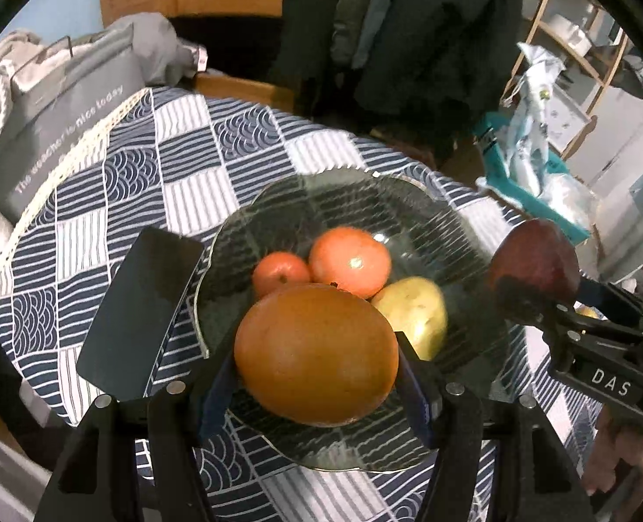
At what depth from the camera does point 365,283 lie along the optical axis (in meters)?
0.187

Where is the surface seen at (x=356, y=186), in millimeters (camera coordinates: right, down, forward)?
(35, -76, 265)

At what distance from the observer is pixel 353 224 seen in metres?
0.258

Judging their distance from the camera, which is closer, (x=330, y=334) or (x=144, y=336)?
(x=330, y=334)

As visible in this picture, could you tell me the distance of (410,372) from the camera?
0.080 m

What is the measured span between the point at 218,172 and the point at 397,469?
1.003 feet

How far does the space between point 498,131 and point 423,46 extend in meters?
0.279

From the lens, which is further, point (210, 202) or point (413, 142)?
point (413, 142)

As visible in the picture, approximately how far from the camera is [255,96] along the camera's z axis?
2.024 feet

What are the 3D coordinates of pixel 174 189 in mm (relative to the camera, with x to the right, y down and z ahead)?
(-155, -76, 246)

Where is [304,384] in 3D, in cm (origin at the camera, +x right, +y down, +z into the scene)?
(-0.5, 3.8, 7.7)

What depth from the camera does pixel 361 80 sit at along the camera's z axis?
15.97 inches

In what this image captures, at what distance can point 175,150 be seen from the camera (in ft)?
0.859

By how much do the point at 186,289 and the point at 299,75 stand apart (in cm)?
47.2

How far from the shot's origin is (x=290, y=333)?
0.266ft

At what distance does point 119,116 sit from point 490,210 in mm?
509

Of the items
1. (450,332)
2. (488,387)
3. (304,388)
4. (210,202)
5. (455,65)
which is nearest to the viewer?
(304,388)

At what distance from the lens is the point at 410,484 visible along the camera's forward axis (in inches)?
5.94

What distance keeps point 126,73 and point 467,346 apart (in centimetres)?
57.4

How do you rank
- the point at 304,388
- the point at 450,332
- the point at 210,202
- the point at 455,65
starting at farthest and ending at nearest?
the point at 455,65 → the point at 210,202 → the point at 450,332 → the point at 304,388

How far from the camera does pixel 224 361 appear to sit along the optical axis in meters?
0.083

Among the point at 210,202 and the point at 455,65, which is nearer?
the point at 210,202
